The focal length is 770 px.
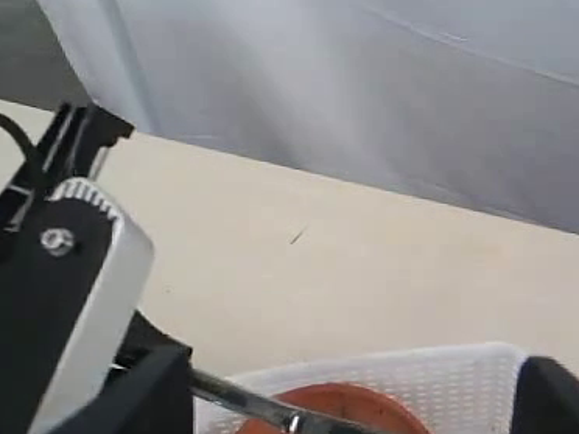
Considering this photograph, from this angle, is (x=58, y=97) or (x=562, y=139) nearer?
(x=562, y=139)

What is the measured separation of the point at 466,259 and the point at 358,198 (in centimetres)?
11.2

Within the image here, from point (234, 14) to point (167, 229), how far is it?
0.424m

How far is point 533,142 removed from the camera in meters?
0.910

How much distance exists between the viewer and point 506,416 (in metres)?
0.500

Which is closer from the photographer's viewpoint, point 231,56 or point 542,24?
point 542,24

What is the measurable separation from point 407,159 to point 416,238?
17.67 inches

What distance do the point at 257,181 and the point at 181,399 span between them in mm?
585

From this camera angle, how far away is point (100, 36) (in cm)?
113.8

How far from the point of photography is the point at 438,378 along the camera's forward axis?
48.4 cm

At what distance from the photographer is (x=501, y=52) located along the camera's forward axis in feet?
2.751

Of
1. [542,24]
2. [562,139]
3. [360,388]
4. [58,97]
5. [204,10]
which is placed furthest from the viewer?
[58,97]

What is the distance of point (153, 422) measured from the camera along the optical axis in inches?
3.83

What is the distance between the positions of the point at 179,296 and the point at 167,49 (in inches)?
22.75

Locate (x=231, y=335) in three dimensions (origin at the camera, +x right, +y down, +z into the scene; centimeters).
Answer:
(-4.4, 9.0, 58.8)

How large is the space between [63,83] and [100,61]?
1.014m

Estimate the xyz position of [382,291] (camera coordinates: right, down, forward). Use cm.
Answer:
(7.1, 5.8, 58.8)

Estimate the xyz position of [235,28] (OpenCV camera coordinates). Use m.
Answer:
(-0.070, -0.247, 1.013)

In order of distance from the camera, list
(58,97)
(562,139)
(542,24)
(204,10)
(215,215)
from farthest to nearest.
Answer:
(58,97)
(204,10)
(562,139)
(542,24)
(215,215)

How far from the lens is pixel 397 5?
0.868 metres

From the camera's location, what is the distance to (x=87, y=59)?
3.877 ft

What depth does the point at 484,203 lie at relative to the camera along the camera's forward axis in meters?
1.034

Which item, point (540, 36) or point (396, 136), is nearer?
point (540, 36)
